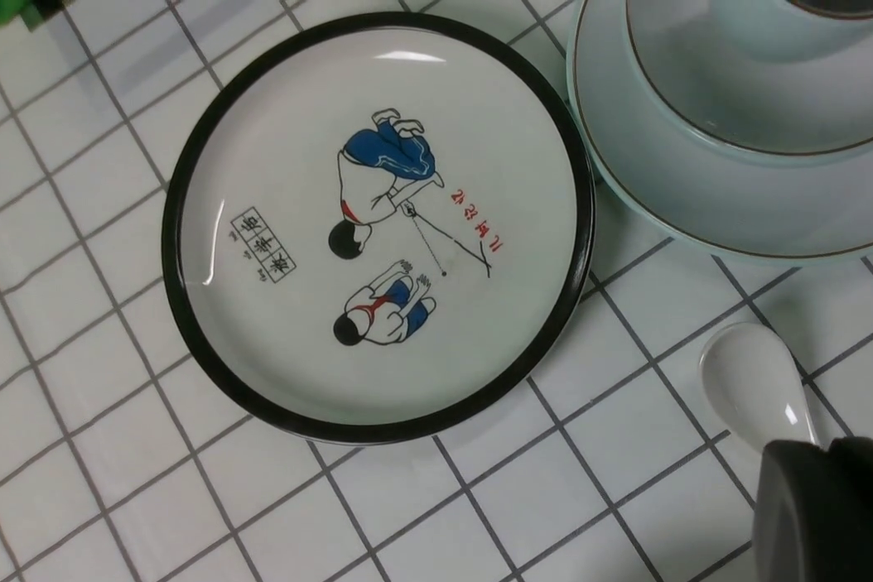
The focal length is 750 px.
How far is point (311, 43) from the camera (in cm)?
33.3
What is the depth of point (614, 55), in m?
0.322
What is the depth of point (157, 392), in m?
0.337
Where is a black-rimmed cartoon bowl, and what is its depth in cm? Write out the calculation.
Pixel: (377, 226)
Endpoints: (162, 228), (592, 228)
Size in the image = 592 - 162 = 430 px
True size ≈ 18.6 cm
Distance = focal length * true size / size in the image = 750 * 18.6 / 430 = 32.4 cm
